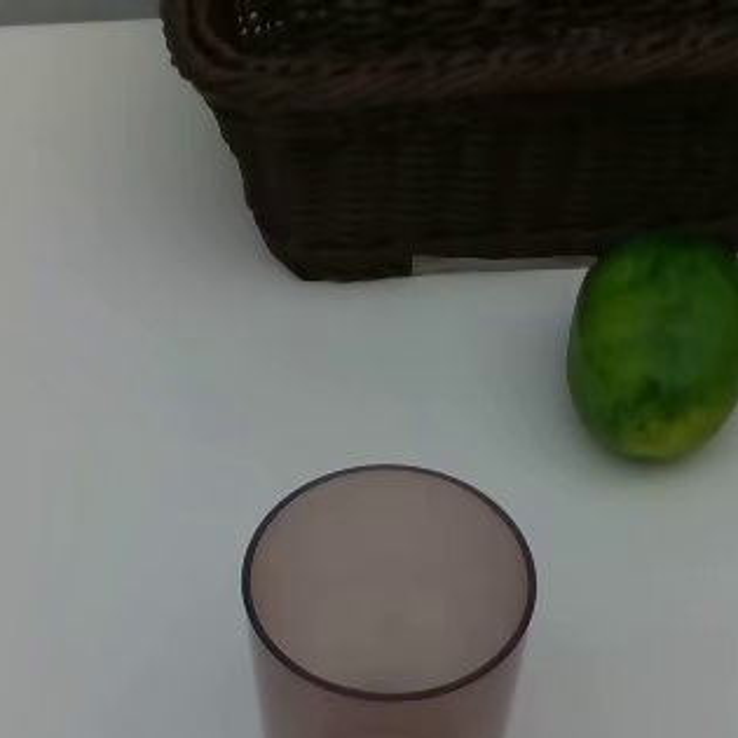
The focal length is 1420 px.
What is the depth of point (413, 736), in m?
0.339
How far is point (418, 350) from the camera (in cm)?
52.5
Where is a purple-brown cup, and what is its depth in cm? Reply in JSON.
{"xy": [392, 659], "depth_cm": 38.9}
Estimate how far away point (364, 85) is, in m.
0.464
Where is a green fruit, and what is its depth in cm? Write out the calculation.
Position in the image: (661, 345)
Edges: (639, 459), (684, 236)
Apparent size = sqrt((684 - 639)^2 + (459 - 236)^2) = 227 px
Real size: about 7.4 cm
Distance = focal length * real size / apparent size = 1420 * 7.4 / 227 = 46.3 cm
